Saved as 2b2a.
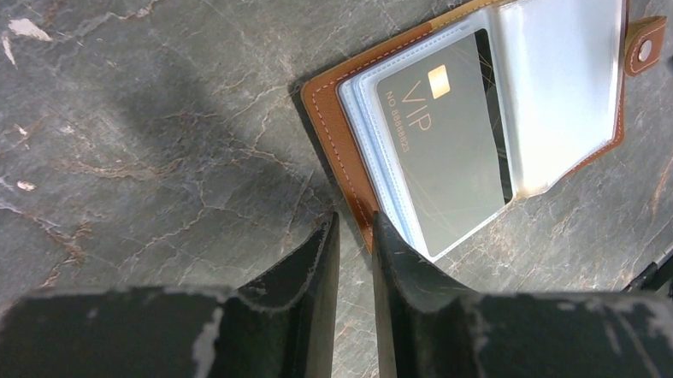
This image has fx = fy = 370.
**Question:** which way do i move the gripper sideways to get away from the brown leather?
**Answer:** left

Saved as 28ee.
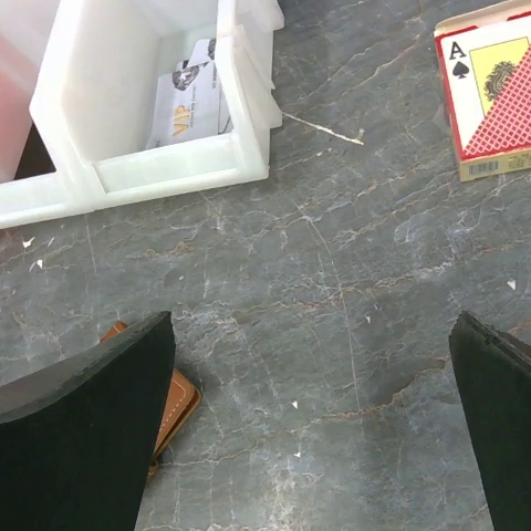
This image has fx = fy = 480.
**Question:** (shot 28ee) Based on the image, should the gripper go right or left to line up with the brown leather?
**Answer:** left

